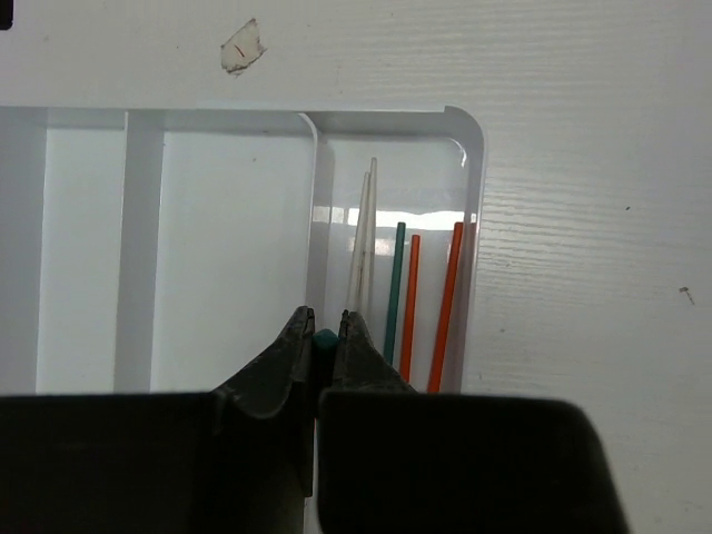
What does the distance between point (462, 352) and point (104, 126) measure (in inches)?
9.41

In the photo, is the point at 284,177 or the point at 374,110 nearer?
the point at 374,110

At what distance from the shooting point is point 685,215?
0.208 metres

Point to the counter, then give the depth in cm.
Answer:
[590, 278], 21.7 cm

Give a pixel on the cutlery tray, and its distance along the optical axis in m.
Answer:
(476, 200), 0.215 m

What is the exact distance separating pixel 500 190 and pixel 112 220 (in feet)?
0.724

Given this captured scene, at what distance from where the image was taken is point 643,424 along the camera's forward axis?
0.215 metres

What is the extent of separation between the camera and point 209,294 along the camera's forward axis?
249mm

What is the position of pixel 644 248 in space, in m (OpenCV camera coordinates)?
(0.146, -0.011, 0.212)

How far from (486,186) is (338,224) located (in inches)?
3.12

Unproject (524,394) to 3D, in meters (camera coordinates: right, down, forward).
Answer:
(0.091, 0.063, 0.224)

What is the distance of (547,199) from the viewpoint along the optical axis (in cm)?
21.9

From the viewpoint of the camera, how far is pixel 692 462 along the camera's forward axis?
211 millimetres

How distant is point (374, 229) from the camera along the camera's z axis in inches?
9.14

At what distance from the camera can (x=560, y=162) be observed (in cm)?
21.7

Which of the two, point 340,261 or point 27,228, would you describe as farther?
point 27,228

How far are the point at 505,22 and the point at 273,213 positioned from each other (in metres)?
0.155

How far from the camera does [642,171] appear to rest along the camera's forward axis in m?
0.211

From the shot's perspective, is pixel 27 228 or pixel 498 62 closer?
pixel 498 62
